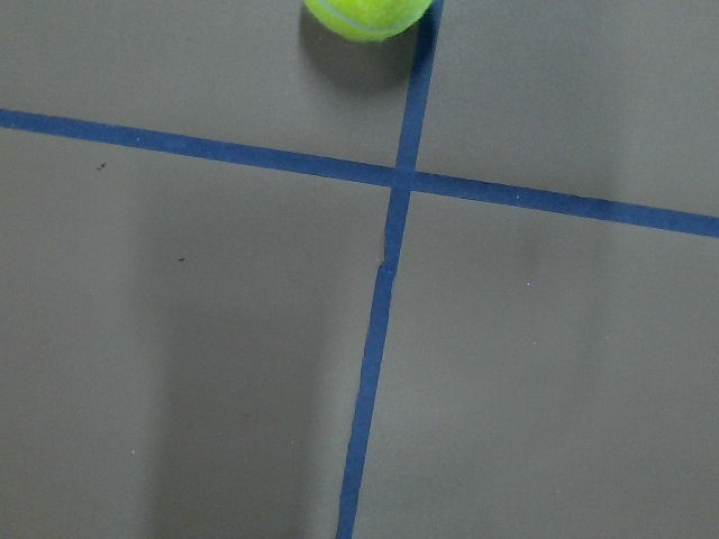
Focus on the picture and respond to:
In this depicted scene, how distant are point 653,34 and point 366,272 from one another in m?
0.18

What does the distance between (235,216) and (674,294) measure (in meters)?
0.23

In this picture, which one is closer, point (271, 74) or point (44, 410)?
point (271, 74)

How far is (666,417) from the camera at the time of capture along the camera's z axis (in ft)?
0.88

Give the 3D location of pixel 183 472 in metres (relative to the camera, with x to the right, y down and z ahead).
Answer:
(-0.099, 0.114, 0.289)

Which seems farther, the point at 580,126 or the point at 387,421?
the point at 387,421

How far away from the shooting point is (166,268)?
0.917ft

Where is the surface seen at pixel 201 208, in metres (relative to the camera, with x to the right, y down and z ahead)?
(-0.084, -0.032, 0.275)

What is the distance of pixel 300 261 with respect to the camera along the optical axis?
0.900 ft

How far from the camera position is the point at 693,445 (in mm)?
269

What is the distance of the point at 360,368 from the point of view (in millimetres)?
278

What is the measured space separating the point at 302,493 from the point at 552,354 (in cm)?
15.4

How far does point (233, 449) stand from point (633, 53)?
0.29 metres

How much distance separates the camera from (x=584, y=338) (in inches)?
10.55

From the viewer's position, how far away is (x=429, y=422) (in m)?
0.28

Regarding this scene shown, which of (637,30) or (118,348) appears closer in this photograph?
(637,30)

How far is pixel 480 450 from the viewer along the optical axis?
0.909 ft

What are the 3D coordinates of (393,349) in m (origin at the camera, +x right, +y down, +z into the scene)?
(0.017, 0.044, 0.275)

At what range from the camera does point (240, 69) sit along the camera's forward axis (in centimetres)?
26.7

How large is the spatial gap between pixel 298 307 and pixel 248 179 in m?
0.07

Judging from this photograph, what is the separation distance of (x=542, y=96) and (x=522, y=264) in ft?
0.28
